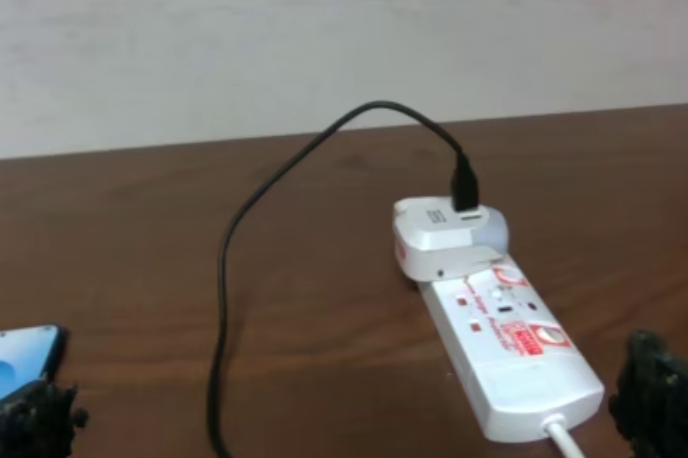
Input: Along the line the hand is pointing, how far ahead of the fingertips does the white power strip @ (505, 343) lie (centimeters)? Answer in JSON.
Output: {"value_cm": 17.1}
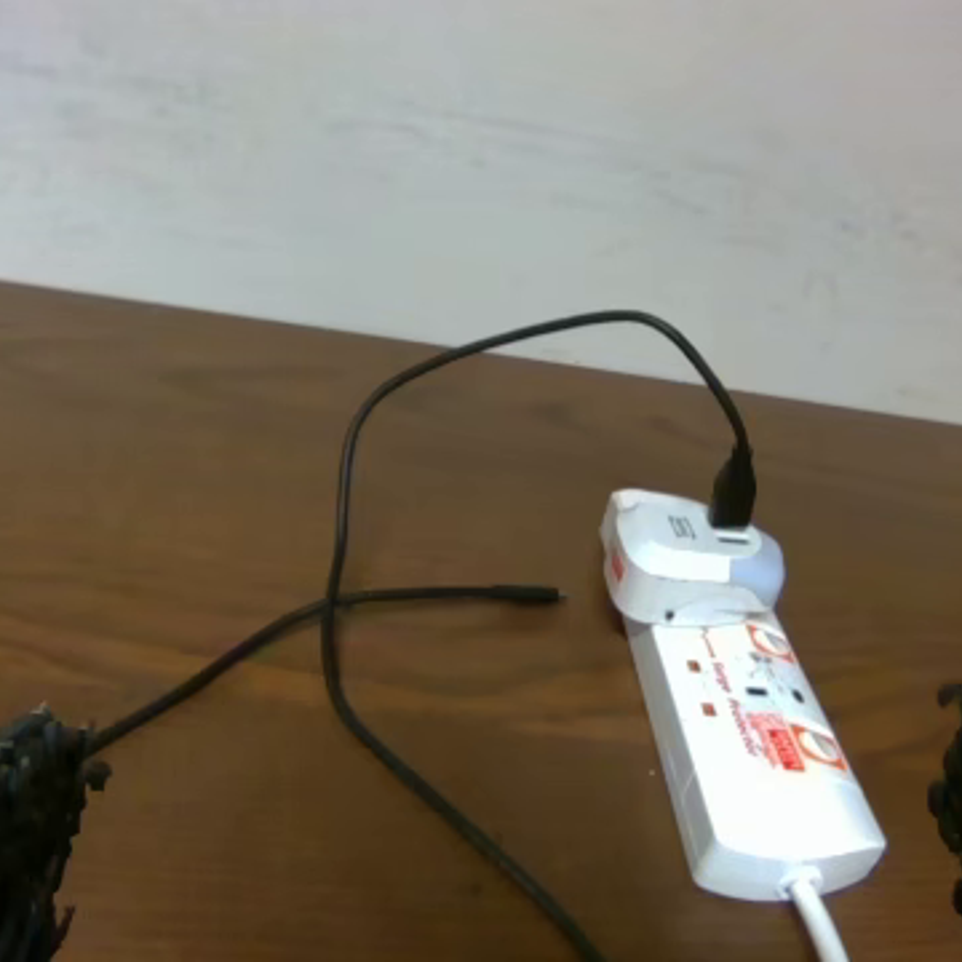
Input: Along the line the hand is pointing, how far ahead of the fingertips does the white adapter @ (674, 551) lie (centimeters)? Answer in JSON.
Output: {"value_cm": 23.0}
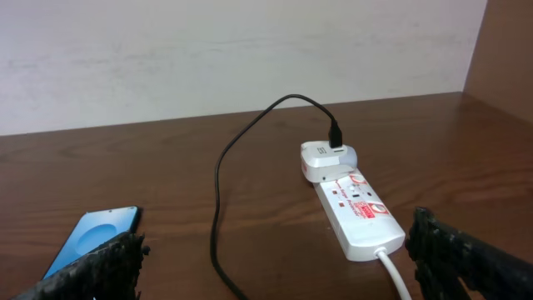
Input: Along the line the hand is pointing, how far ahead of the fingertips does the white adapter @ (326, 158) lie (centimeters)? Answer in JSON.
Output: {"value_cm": 23.2}
